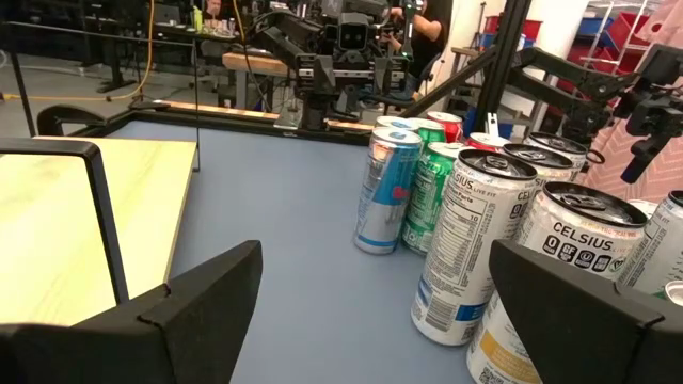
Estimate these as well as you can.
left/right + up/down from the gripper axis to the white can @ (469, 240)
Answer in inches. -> right by 3.0 in and down by 2.2 in
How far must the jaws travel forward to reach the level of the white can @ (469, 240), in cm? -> 12.0 cm
